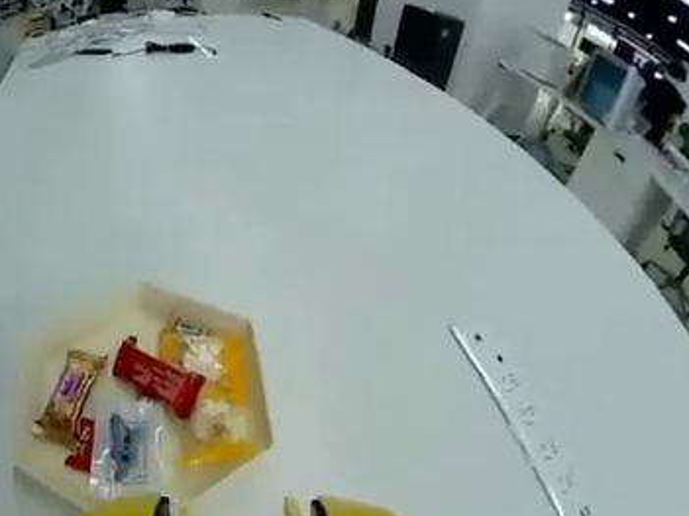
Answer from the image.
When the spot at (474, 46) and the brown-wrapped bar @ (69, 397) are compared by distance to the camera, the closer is the brown-wrapped bar @ (69, 397).
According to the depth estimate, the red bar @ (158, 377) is 27.9 cm from the camera.
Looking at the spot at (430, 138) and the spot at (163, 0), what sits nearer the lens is the spot at (430, 138).
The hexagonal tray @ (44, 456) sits 21.9 cm from the camera.
